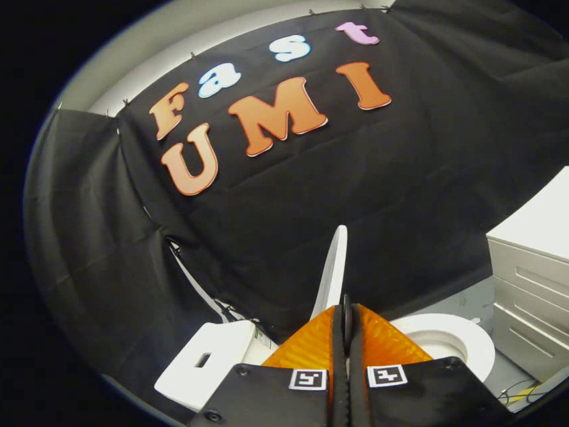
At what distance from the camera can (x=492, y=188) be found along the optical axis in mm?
772

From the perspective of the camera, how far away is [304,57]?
84.5 cm

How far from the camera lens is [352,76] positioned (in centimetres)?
82.2

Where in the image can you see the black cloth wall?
(107, 253)

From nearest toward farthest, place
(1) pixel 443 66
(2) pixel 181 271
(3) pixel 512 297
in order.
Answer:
(3) pixel 512 297 < (1) pixel 443 66 < (2) pixel 181 271

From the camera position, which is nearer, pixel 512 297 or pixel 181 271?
pixel 512 297

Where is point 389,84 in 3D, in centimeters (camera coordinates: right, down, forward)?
(47.0, -75.8, 80.2)

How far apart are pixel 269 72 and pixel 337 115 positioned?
47.1 centimetres

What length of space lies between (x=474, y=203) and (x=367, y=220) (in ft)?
2.096

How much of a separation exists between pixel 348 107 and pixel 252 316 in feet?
5.090

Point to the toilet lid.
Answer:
(334,273)

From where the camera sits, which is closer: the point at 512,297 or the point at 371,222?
the point at 512,297

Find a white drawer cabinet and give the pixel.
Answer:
[549,286]

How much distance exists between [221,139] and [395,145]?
0.860 metres

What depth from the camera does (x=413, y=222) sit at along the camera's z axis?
3.028 feet

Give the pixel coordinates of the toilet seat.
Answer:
(452, 340)

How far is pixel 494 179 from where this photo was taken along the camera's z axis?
758 millimetres

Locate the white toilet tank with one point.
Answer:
(208,367)

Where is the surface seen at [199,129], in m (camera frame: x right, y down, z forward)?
(-0.496, -0.510, 1.028)

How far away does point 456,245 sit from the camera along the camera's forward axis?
0.893m

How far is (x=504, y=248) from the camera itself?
282 millimetres

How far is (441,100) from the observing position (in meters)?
0.745
